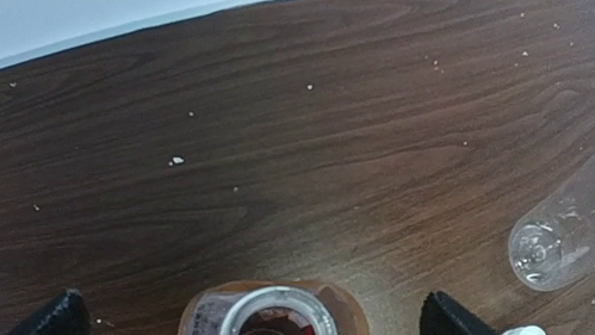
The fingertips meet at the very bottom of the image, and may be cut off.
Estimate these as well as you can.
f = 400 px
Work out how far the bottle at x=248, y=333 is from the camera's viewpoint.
around 9.3cm

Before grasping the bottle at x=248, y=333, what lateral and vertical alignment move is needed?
0.2cm to the left; 0.3cm down

